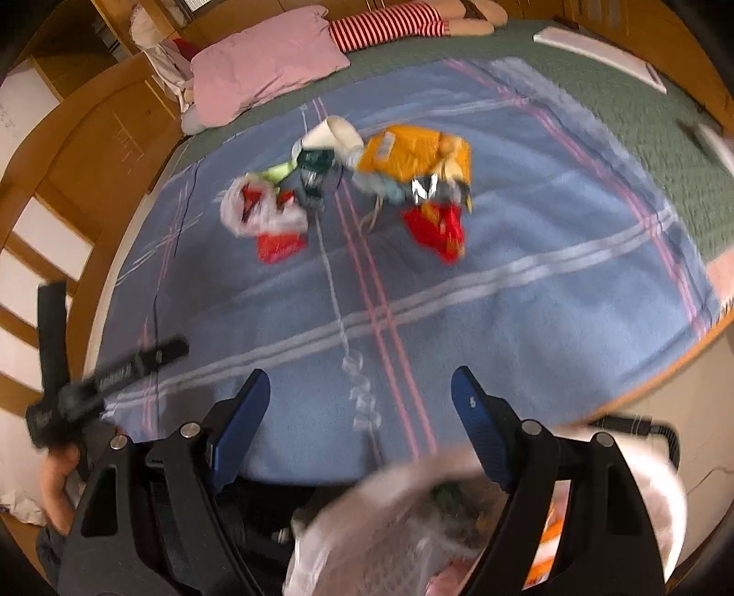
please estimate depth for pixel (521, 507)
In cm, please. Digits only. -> 4.3
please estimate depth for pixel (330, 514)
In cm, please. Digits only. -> 13.0
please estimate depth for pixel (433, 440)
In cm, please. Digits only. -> 19.2
